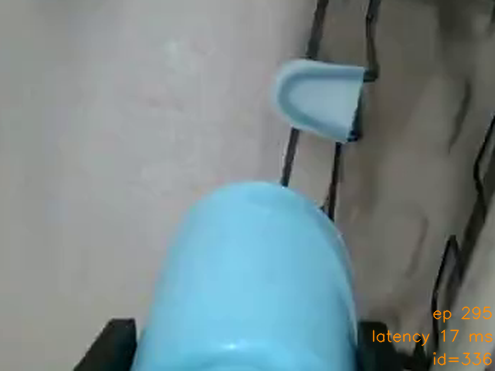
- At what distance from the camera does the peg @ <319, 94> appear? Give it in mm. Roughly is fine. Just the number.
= 153
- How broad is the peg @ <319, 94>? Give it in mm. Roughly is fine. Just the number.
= 24
